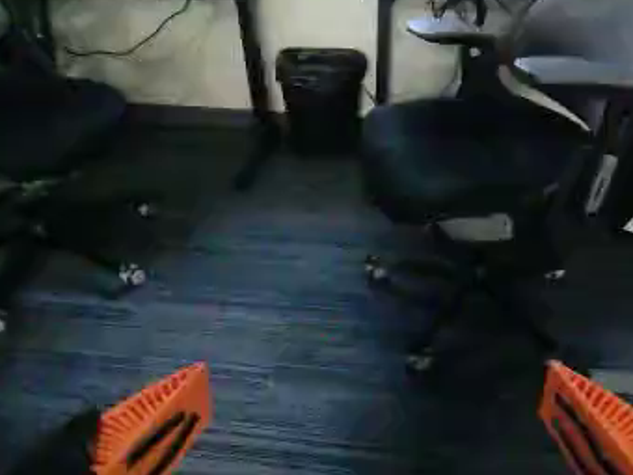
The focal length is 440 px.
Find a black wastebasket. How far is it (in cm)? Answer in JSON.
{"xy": [319, 79], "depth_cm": 179.8}
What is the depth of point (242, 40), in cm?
178.0
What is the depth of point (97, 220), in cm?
157.9
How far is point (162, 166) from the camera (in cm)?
191.6
